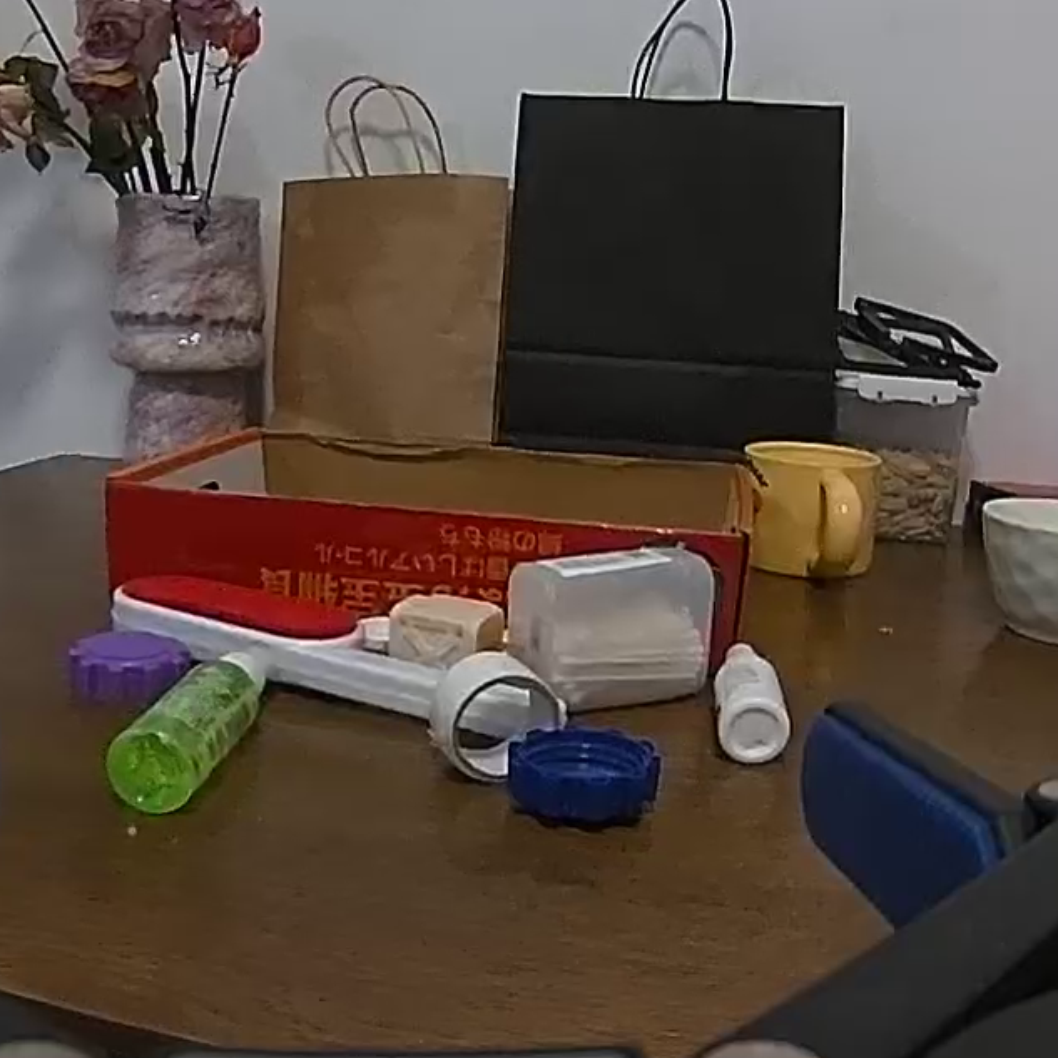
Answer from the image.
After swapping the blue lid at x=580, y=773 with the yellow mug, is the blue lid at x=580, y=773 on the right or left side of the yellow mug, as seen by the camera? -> right
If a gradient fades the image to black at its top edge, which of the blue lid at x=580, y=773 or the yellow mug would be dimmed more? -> the yellow mug
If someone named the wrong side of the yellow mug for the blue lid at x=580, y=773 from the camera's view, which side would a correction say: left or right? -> left
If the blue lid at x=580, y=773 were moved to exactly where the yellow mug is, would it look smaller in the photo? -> yes
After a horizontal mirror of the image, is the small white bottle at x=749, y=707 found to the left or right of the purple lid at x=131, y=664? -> left
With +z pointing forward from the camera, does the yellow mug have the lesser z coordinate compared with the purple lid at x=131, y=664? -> no
